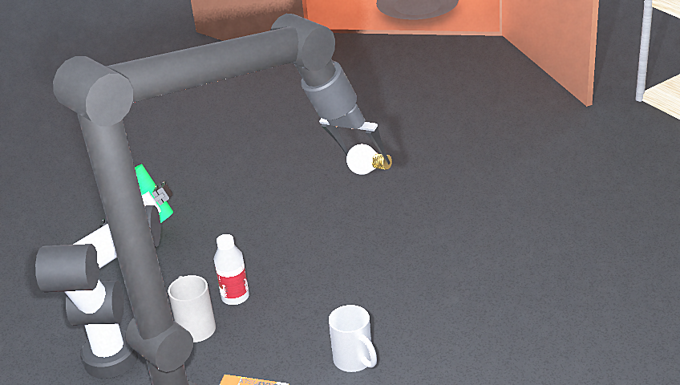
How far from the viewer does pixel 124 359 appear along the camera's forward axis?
1.779 meters

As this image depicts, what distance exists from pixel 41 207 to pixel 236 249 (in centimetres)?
57.2

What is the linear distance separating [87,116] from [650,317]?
3.356 ft

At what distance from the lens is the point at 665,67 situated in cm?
248.9

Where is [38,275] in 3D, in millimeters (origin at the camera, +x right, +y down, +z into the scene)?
(-455, 125, 1588)

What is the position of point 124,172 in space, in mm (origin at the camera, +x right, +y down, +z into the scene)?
(-288, -26, 1409)

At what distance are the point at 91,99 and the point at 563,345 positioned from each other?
0.901 metres

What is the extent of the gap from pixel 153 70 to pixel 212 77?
107 millimetres

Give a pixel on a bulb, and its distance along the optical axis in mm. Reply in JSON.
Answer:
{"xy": [366, 160], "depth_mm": 1798}

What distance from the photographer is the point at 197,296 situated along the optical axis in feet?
6.132

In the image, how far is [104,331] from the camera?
5.746 feet

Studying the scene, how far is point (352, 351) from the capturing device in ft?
5.668

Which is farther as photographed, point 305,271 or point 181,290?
point 305,271

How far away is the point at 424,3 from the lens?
2846 mm

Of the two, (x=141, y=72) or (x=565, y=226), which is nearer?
(x=141, y=72)

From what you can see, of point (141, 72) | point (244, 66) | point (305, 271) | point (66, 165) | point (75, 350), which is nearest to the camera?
point (141, 72)

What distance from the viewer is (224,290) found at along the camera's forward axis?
6.243 ft

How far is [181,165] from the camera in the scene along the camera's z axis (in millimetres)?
2314
